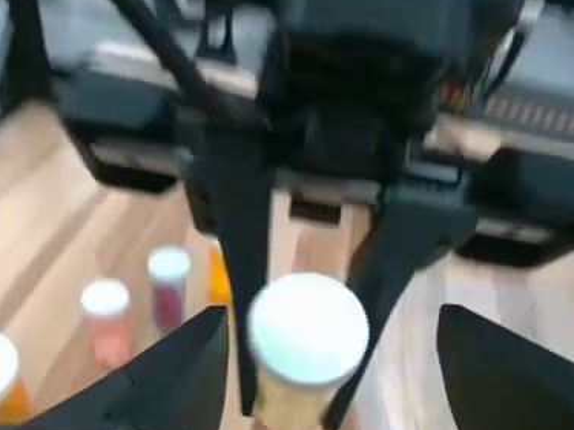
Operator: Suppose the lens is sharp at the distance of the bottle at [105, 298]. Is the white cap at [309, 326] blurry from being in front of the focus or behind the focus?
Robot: In front of the focus.
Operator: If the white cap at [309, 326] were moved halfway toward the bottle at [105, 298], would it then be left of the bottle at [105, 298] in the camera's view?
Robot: No.
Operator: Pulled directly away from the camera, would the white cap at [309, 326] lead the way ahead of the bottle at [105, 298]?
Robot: No.
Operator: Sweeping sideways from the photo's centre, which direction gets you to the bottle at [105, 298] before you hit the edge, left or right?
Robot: Left.
